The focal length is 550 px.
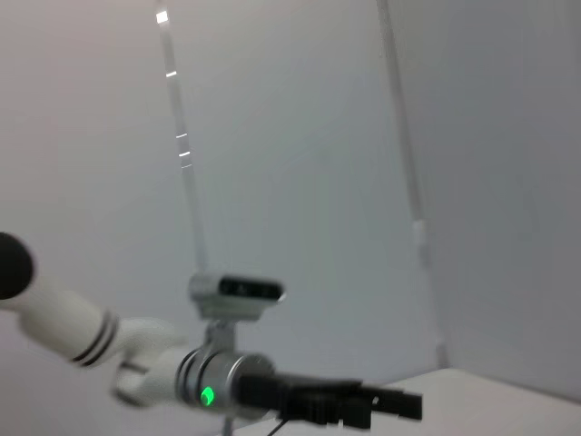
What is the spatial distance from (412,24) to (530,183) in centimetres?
35.2

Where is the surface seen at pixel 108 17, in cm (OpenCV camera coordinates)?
(-29.7, -31.8, 87.5)

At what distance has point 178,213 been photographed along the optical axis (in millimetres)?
897

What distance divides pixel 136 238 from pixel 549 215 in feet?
2.002

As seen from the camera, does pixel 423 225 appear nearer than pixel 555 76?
No

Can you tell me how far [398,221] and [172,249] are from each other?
39.9 cm

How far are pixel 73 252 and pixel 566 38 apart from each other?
747 mm

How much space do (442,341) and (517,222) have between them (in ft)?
1.001

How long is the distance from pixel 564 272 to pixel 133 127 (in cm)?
66.8

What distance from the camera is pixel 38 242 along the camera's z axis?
33.19 inches

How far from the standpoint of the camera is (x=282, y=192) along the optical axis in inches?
36.88

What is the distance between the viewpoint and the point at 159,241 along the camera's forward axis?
34.99 inches

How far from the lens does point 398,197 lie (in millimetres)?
994

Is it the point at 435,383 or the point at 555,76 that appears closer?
the point at 555,76

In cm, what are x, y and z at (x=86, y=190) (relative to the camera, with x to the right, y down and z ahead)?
(-32.7, -4.5, 86.3)

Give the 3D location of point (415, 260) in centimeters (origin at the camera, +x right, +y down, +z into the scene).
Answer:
(21.5, 7.5, 99.8)

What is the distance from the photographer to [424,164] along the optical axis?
3.183 feet

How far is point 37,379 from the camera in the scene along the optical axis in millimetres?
832

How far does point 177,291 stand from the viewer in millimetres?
894

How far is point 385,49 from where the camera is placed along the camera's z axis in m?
0.995
